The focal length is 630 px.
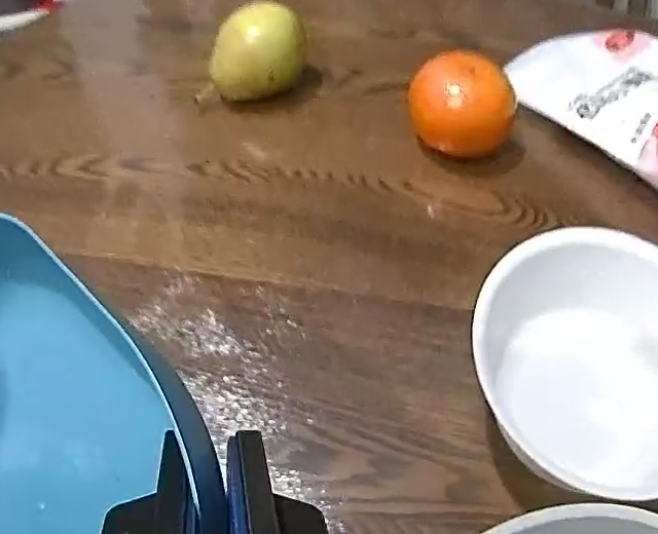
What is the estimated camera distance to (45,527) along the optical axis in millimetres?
133

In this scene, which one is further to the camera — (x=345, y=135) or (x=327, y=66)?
(x=327, y=66)

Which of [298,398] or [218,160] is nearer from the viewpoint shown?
[298,398]

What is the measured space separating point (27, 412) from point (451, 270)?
21.4 centimetres

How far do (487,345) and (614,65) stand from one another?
26.7cm

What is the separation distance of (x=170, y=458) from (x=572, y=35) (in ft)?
1.402

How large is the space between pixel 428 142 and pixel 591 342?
14.3 centimetres

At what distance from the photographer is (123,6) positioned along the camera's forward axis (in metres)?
0.490

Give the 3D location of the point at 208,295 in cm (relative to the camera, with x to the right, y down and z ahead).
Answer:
(-5.7, 1.3, 29.7)

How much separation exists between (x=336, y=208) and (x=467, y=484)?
0.157 meters

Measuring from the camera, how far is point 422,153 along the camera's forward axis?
0.360 metres

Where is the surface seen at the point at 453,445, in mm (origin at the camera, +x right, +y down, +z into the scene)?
(53, 71, 249)

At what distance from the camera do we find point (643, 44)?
40.2 cm

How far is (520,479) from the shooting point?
9.42 inches

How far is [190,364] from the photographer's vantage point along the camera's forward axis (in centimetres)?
27.4

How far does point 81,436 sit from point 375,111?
0.295m

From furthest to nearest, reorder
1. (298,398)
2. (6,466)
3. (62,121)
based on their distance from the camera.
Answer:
(62,121) > (298,398) > (6,466)

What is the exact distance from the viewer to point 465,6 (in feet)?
1.541

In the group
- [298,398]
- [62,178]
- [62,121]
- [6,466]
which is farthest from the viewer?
[62,121]

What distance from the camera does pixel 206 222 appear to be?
327 millimetres

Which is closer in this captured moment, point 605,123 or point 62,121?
point 605,123

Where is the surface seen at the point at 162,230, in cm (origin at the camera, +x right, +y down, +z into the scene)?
(-8.6, -1.9, 32.4)

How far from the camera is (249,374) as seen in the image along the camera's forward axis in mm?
270
